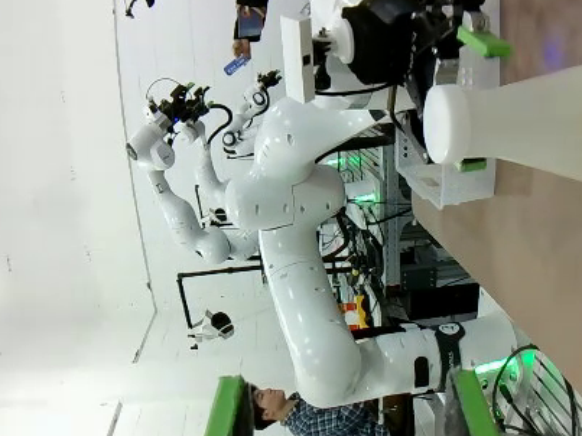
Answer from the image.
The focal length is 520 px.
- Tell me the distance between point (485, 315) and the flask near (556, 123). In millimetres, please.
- about 665 mm
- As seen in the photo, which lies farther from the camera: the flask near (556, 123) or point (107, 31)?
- point (107, 31)
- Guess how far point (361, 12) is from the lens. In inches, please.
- about 16.8 in
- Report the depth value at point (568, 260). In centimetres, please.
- about 45.8 cm
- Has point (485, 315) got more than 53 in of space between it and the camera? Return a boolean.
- false
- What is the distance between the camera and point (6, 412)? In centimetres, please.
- about 362.1 cm
